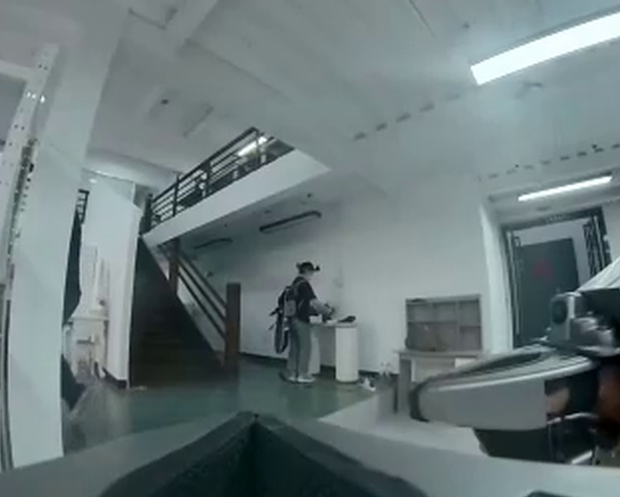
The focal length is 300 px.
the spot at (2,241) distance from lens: 83.2 cm
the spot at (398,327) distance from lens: 363.5 cm
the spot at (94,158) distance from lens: 612.9 cm
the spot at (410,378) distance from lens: 337.3 cm
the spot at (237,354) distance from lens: 371.9 cm
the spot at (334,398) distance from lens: 292.2 cm
